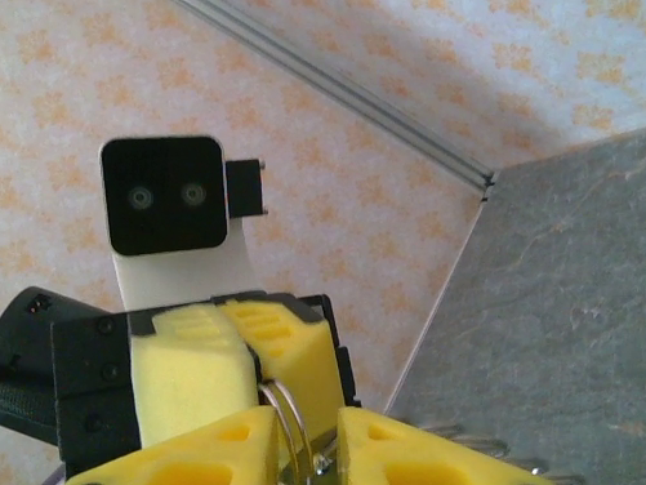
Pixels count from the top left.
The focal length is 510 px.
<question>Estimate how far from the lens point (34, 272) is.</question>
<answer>Around 721 mm</answer>
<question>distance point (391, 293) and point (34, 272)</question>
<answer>Around 559 mm</answer>
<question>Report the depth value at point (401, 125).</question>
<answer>Around 842 mm</answer>
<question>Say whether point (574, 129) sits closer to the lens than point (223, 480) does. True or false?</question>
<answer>False</answer>
